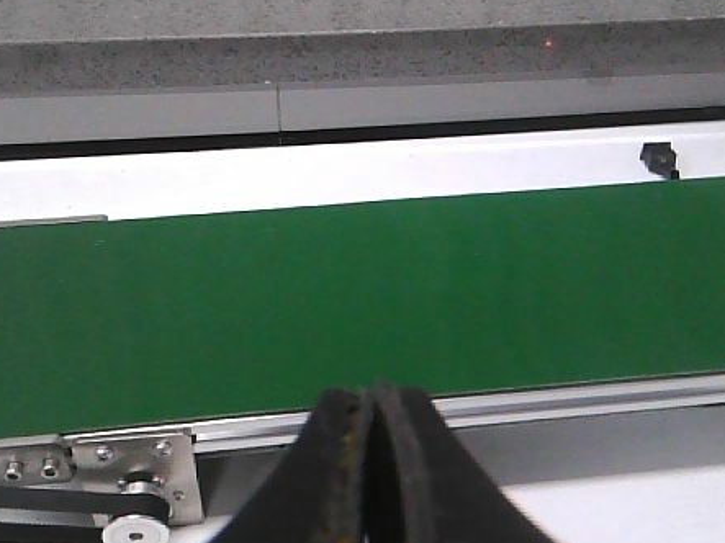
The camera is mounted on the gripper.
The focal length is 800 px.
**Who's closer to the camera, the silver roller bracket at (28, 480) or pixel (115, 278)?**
silver roller bracket at (28, 480)

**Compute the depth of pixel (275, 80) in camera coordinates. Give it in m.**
0.60

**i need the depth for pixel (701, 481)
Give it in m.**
0.41

